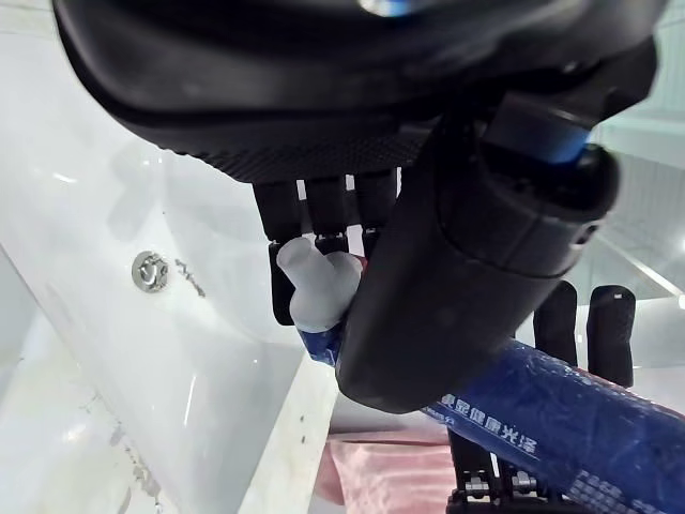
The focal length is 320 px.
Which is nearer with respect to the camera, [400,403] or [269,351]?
[400,403]

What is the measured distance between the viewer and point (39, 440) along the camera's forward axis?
0.612 feet

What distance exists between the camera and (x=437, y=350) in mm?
63

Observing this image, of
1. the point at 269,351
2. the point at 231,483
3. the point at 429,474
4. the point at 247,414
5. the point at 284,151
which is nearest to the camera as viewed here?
the point at 284,151

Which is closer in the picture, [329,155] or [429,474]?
[329,155]

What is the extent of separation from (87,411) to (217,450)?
214 mm

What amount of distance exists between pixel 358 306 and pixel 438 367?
0.021 metres

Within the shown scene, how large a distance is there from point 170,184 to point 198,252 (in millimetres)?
99

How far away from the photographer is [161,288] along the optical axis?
0.439 metres

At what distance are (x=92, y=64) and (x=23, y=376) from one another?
0.225 meters

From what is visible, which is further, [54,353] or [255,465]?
[255,465]

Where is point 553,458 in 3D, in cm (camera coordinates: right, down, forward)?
(5.0, 4.8, 8.2)

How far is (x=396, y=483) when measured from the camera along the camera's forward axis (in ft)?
2.445

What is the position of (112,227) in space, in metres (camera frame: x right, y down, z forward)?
(-0.284, -0.052, 0.378)

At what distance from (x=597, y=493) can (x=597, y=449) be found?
0.035 ft

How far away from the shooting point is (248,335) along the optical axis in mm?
542

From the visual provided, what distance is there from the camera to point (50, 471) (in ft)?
0.627

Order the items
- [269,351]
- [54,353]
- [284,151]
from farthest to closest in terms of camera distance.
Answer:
1. [269,351]
2. [54,353]
3. [284,151]

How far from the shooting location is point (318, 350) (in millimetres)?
111

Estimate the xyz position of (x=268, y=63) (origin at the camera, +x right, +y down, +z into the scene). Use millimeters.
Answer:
(-12, -29, 46)

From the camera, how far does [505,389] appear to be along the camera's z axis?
90mm

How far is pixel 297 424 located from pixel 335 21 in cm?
54.9

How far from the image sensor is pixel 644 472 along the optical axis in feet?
0.249
